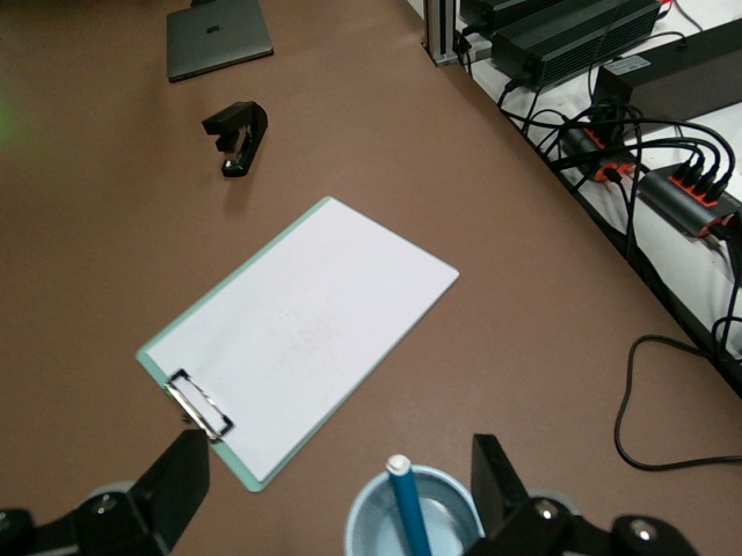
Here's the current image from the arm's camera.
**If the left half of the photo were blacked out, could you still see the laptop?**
no

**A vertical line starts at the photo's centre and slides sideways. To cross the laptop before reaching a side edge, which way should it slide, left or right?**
left

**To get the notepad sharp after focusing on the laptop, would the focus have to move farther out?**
no

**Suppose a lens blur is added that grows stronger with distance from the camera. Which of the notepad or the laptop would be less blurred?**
the notepad

